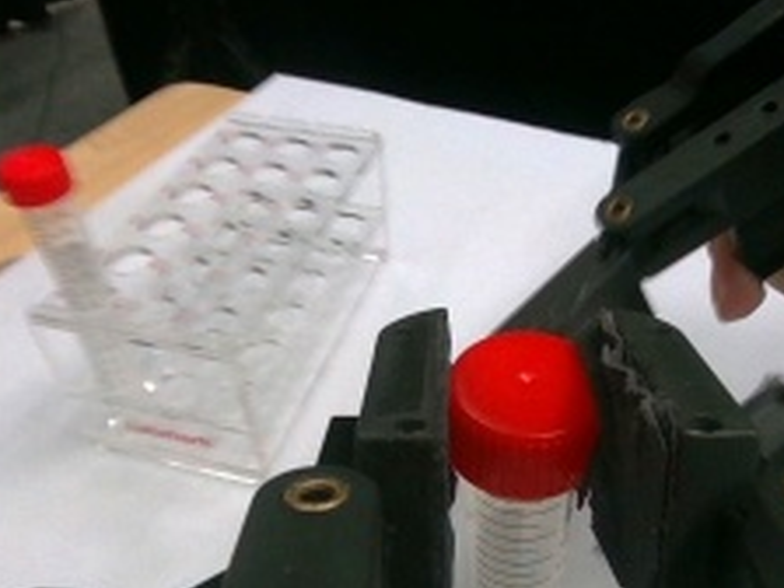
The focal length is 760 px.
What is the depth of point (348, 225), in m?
0.373
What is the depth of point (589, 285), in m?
0.150
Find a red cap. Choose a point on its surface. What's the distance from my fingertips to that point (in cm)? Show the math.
Where the fingertips would meet: at (516, 401), depth ≈ 11.4 cm
Red cap: at (33, 173), depth ≈ 23.0 cm
Ahead = object depth - fingertip depth = 23.0 - 11.4 = 11.6 cm
Right of the fingertips ≈ -13.7 cm
Down from the fingertips ≈ -6.2 cm
Distance = √(ahead² + right² + down²) = √(11.6² + (-13.7)² + (-6.2)²) = 19.0 cm
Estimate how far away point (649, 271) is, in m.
0.164
